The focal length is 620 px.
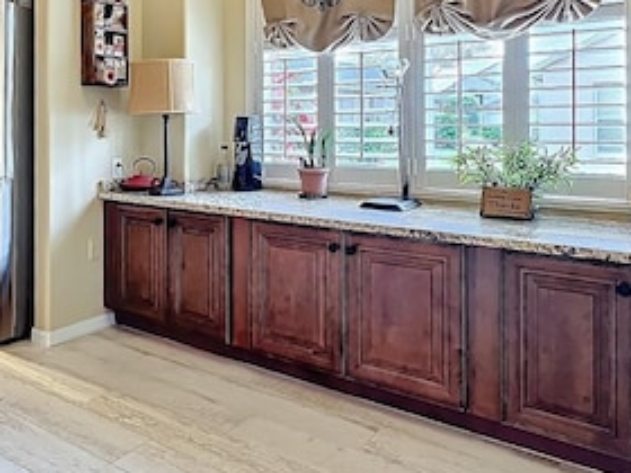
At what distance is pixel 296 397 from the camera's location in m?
3.15

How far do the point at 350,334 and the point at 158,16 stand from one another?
7.43 ft

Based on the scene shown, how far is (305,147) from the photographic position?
386 centimetres

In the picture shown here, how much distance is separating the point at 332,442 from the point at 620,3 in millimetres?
2310

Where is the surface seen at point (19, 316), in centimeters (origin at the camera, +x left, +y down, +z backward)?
(174, 48, -349)

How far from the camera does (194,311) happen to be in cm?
353

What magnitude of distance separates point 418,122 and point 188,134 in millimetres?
1380

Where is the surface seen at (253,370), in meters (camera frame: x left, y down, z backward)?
(0.36, 0.68, -3.42)

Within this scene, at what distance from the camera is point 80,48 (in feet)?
11.2

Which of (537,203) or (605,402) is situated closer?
(605,402)

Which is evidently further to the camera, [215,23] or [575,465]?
[215,23]

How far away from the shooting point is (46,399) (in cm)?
286

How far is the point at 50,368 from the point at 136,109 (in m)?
1.51

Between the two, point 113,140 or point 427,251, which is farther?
point 113,140

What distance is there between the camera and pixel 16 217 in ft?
11.2

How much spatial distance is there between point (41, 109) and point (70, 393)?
155 cm

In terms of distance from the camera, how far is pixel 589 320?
2627 mm

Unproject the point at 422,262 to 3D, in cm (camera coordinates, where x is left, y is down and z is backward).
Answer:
(-41, 8, -286)

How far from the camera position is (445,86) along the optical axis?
3.45 metres

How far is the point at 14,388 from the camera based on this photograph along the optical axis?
9.64 feet

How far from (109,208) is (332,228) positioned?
153cm

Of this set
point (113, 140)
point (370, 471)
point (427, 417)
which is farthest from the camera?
point (113, 140)

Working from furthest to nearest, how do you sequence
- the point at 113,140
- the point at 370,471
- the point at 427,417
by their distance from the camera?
the point at 113,140 → the point at 427,417 → the point at 370,471
